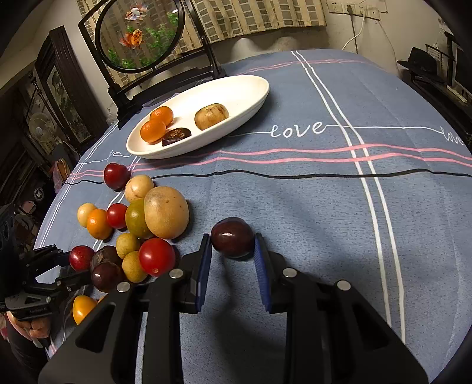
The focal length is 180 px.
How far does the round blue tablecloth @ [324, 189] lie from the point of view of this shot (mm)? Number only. 134
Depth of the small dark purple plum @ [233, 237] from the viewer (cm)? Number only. 11.1
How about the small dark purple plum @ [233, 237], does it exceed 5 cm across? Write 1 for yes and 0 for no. 0
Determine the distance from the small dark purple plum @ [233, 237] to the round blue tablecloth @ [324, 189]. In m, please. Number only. 0.083
